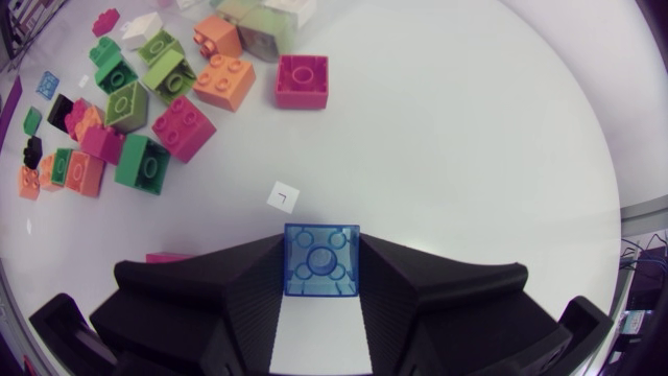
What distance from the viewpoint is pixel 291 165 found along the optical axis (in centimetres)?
14.5

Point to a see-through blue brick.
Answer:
(320,259)

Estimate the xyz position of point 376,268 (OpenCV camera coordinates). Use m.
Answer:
(0.016, 0.029, 0.068)

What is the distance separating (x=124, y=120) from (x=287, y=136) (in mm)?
124

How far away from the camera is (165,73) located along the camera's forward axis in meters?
0.120

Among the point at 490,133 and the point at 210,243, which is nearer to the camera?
the point at 210,243

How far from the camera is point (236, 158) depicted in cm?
14.3

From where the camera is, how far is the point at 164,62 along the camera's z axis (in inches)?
4.81

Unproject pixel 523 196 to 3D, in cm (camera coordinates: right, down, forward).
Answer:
(17.8, 1.9, 15.7)

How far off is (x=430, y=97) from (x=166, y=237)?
21.7cm

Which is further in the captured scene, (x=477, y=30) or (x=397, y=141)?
(x=477, y=30)

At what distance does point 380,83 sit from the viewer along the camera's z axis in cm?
16.6

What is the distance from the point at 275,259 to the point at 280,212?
0.198ft

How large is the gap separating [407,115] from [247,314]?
0.158 m

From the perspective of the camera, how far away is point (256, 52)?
0.510 feet

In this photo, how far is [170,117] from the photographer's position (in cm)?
12.5

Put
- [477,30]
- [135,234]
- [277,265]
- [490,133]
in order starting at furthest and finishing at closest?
[477,30]
[490,133]
[135,234]
[277,265]

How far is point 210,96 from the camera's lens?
137mm
